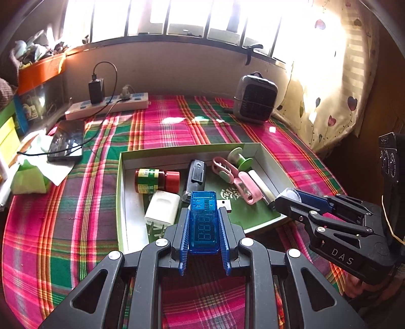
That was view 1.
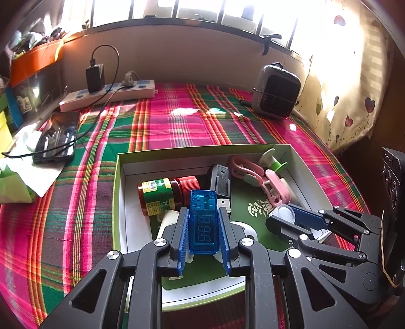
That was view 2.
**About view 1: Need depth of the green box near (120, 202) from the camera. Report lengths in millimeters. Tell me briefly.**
158 millimeters.

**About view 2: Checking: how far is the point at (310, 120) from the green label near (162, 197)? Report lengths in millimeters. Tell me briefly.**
Approximately 639 millimeters.

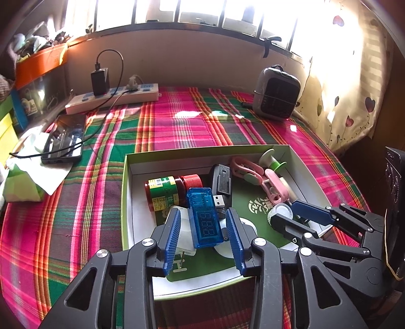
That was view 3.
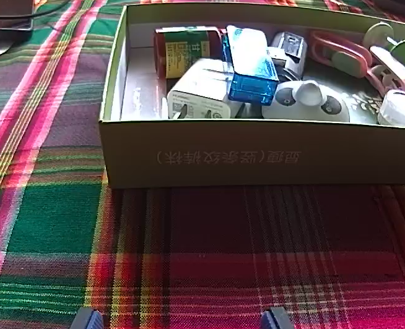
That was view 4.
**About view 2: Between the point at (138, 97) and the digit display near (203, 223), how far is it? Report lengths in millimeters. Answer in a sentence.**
The distance is about 321 millimeters.

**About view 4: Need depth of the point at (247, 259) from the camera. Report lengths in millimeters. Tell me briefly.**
141 millimeters.

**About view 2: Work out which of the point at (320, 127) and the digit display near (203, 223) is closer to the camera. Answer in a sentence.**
The digit display near (203, 223) sits closer.

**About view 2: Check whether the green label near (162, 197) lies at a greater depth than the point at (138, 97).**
No.

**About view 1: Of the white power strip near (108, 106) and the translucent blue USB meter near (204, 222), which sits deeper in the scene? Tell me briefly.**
Probably the white power strip.

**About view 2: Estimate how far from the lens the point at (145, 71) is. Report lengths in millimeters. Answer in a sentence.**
I'd estimate 392 millimeters.

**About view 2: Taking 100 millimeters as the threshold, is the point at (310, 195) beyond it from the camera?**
Yes.

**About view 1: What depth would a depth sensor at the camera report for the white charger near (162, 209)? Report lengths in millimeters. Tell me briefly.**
165 millimeters.

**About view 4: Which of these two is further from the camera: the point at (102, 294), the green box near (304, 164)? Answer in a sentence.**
I'd go with the green box near (304, 164).

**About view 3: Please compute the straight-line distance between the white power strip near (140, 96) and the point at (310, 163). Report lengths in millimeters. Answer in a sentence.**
It comes to 405 millimeters.

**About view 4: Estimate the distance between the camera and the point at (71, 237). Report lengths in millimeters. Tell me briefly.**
Roughly 145 millimeters.

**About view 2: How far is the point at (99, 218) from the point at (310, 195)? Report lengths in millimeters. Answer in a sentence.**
They're about 268 millimeters apart.

